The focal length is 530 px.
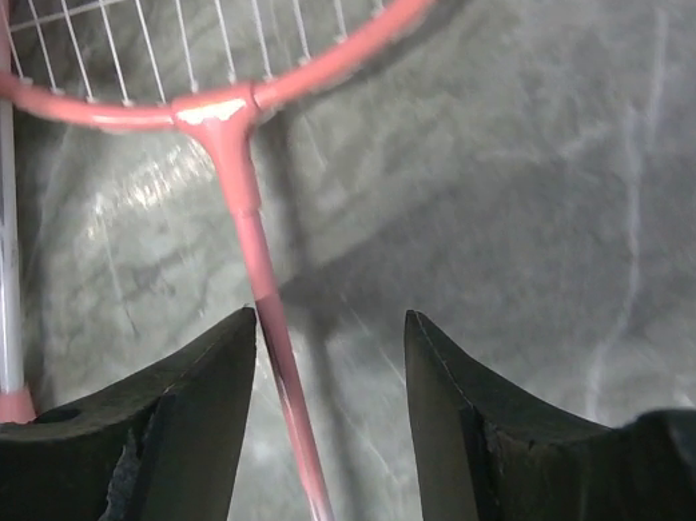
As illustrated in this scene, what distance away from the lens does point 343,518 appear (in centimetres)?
18.3

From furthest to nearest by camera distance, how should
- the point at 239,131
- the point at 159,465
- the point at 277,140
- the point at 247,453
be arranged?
the point at 247,453
the point at 277,140
the point at 239,131
the point at 159,465

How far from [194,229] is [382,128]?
6.4 cm

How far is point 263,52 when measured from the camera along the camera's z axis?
0.141 metres

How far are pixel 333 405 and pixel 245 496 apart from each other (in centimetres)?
5.2

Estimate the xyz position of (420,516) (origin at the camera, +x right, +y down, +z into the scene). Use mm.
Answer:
(24, 87, 178)

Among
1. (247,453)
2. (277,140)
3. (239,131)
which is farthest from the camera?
(247,453)

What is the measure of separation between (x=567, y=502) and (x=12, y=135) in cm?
17.0

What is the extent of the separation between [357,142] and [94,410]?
9.5cm

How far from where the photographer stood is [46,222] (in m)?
0.166

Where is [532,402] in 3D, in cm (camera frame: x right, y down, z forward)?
(2.9, 2.3, 8.4)

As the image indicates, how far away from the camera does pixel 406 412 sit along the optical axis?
166mm

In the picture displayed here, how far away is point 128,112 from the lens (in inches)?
5.20

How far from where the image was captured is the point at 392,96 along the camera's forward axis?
0.139 m

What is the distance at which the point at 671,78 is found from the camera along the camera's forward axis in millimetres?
128

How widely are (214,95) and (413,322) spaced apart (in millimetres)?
74

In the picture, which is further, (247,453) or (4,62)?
(247,453)

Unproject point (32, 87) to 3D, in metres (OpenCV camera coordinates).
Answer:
(-0.082, -0.045, 0.135)

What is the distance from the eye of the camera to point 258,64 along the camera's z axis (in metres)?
0.142

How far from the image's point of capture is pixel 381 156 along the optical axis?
144 millimetres

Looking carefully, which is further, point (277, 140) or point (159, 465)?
point (277, 140)

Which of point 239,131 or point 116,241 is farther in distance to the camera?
point 116,241

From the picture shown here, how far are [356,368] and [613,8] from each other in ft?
0.392
